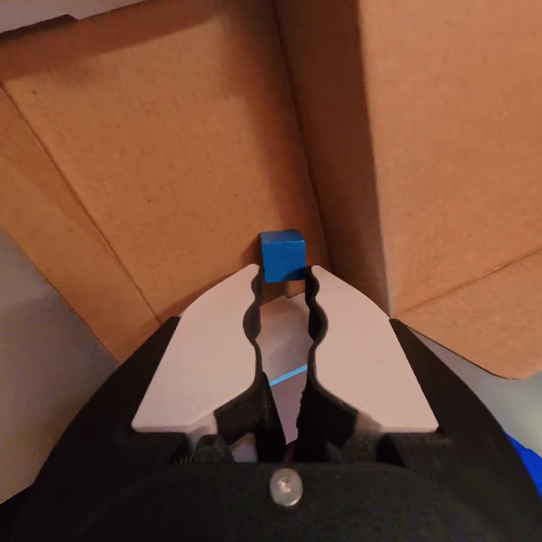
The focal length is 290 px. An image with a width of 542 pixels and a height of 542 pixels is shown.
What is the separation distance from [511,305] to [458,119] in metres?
0.078

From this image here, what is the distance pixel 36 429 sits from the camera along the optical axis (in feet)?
0.542

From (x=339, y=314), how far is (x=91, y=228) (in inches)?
4.30

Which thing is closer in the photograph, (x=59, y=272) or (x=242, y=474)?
(x=242, y=474)

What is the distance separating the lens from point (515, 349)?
3.98 inches

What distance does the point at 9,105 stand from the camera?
0.354 feet

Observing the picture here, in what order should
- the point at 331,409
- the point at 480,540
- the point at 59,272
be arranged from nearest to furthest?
the point at 480,540, the point at 331,409, the point at 59,272

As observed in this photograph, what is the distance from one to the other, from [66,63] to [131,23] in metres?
0.027

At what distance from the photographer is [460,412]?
6.2 cm

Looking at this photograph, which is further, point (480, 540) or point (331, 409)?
point (331, 409)

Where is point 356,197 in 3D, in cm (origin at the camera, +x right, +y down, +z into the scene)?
(3.5, -2.9, 11.6)

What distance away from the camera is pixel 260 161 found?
0.138 metres

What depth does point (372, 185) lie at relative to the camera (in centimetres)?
10.3

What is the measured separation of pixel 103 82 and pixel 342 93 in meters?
0.088

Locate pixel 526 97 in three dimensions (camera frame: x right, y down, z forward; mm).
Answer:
(91, -61, 101)

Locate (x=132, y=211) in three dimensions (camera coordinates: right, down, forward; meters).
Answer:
(-0.061, -0.026, 0.134)

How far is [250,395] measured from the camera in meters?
0.069

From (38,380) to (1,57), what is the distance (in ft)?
0.463

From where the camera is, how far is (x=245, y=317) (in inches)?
3.77

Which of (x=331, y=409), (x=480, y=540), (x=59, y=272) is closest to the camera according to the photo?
(x=480, y=540)

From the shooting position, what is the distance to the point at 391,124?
0.094 m

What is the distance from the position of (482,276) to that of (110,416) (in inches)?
6.09

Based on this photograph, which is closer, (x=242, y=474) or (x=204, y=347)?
(x=242, y=474)
